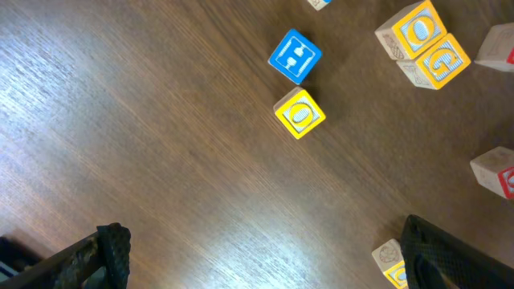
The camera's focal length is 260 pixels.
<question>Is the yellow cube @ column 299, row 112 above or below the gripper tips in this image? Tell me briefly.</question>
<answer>The yellow cube @ column 299, row 112 appears above the gripper tips in the image.</answer>
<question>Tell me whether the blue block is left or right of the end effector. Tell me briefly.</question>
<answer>Right, I think.</answer>
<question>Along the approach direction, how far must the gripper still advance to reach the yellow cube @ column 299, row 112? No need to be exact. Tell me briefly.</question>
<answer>Estimated 129 millimeters.</answer>
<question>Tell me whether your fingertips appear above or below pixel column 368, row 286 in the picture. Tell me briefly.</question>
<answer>In the picture, the fingertips are above pixel column 368, row 286.</answer>
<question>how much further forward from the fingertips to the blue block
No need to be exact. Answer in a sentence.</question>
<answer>The blue block is 134 millimeters ahead.</answer>
